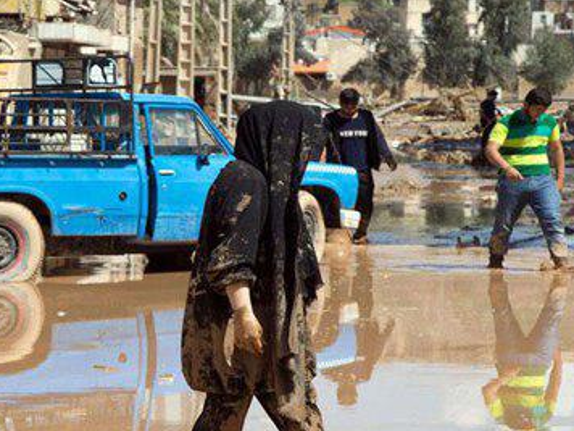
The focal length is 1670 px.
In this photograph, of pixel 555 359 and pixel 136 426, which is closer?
pixel 136 426

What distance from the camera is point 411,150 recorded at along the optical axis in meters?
46.5

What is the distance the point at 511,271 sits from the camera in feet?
52.7

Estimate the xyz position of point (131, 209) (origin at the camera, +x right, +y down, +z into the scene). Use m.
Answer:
(-1.45, -0.06, 15.55)

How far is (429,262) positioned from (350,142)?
235 cm

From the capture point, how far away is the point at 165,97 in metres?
16.1

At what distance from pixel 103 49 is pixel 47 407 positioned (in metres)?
33.0

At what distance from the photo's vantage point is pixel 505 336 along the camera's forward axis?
11.9 meters

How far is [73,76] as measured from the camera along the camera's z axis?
20959 mm

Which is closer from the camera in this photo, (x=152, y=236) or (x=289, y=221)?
(x=289, y=221)

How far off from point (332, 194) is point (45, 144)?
4.00 metres

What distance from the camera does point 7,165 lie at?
49.6ft

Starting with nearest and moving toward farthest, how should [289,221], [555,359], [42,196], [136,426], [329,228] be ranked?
1. [289,221]
2. [136,426]
3. [555,359]
4. [42,196]
5. [329,228]

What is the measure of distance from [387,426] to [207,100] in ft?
123

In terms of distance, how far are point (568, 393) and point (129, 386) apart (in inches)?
99.4

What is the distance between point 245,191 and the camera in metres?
6.25

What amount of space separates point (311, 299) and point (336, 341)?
5.10 meters

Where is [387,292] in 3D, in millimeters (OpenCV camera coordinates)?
(873, 673, 14565)

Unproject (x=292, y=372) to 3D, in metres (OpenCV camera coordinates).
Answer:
(0.02, 0.60, 6.41)

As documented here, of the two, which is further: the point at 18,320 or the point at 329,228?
the point at 329,228

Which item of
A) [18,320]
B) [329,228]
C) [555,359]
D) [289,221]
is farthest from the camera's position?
[329,228]

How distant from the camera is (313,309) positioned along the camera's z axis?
43.3 ft

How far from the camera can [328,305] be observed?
13601 mm
